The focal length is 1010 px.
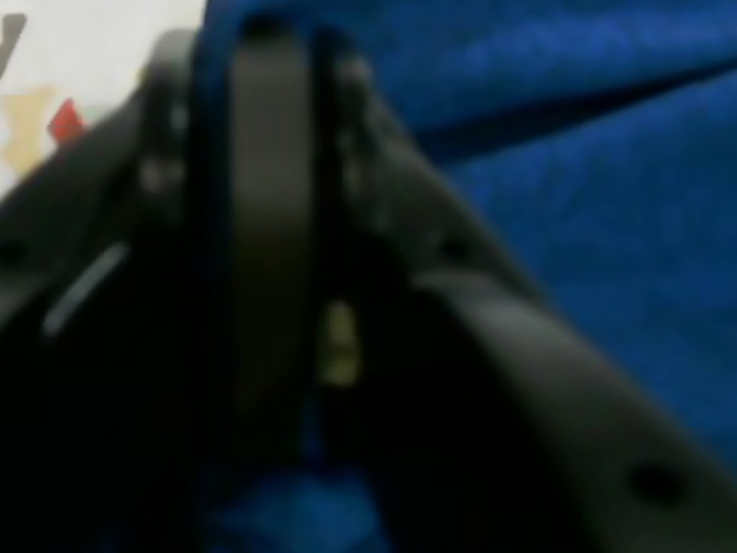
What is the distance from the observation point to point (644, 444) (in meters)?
0.07

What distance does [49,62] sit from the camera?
189mm

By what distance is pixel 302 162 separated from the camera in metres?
0.10

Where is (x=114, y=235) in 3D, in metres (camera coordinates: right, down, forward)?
(-0.023, -0.004, 0.090)

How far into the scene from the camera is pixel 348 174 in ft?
0.33

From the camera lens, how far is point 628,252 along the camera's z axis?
0.541ft

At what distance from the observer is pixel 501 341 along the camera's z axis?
3.12 inches

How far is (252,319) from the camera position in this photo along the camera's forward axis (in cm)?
10.0

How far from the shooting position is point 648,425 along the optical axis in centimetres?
7.3

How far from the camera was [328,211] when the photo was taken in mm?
103
